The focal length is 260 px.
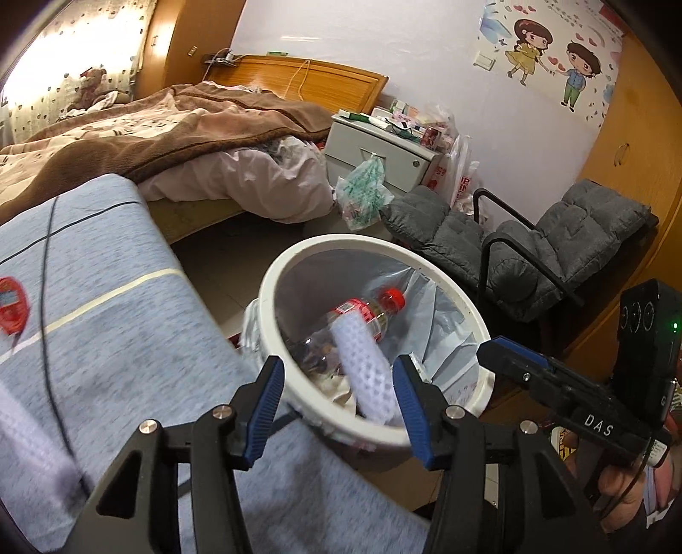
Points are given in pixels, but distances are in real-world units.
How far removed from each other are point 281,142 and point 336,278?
2.167 ft

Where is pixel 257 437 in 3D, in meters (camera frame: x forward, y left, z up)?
(0.073, 0.026, -0.047)

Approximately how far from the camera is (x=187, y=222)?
1.978ft

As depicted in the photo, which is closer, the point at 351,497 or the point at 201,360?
the point at 351,497

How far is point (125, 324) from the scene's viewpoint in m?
0.142

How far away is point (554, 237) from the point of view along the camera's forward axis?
507 mm

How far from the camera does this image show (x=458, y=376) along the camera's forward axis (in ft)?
0.863

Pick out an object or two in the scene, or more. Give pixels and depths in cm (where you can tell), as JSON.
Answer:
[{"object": "grey chair", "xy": [567, 252]}, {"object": "blue-covered table", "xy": [128, 324], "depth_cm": 14.4}]

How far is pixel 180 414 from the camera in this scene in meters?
0.122

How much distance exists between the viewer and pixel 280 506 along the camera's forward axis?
10.4 centimetres

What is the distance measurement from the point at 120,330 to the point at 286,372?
126 mm

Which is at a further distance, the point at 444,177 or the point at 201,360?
the point at 444,177

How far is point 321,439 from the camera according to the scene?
0.493 feet

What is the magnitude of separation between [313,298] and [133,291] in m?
0.198

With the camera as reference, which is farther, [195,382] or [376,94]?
[376,94]

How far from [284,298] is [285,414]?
121 mm

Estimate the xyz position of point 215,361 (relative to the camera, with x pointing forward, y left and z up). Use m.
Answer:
(0.154, 0.080, -0.044)

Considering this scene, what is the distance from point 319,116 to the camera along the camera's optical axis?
3.169ft
